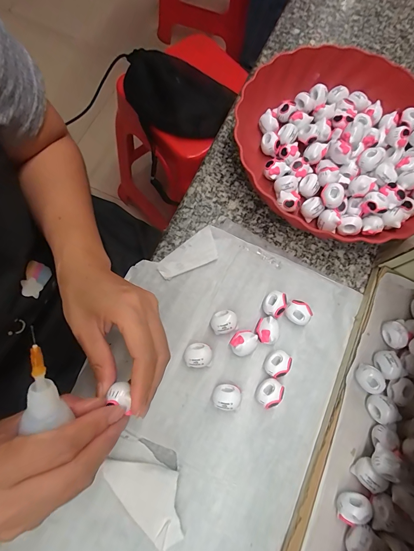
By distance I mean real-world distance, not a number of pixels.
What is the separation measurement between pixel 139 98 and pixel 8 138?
513mm

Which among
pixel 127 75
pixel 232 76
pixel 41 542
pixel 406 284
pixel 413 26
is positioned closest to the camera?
pixel 41 542

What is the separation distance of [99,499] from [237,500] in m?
0.115

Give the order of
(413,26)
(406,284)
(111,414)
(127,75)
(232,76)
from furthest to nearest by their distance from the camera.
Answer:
1. (232,76)
2. (127,75)
3. (413,26)
4. (406,284)
5. (111,414)

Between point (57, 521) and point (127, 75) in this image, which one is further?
point (127, 75)

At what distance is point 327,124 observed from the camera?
0.367 metres

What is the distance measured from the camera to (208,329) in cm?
30.1

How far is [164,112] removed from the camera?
2.213ft

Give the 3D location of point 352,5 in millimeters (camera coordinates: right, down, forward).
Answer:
(221, -410, 466)

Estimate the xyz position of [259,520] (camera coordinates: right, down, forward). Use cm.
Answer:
(4.4, 20.6, 25.8)

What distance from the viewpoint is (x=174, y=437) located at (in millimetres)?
272

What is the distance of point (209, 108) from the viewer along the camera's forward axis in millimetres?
667

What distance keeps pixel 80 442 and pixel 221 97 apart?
70.0cm

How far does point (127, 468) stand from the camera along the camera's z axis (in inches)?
10.15

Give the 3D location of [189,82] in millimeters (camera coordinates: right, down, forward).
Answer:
(-38, -429, 679)

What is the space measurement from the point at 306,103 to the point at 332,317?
260 millimetres

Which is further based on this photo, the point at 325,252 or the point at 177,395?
the point at 325,252

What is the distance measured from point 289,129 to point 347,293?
201 millimetres

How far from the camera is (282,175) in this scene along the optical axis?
0.347 metres

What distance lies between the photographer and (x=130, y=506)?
252 millimetres

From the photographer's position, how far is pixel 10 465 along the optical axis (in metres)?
0.157

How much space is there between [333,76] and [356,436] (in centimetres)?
40.4

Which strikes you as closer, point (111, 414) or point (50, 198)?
point (111, 414)
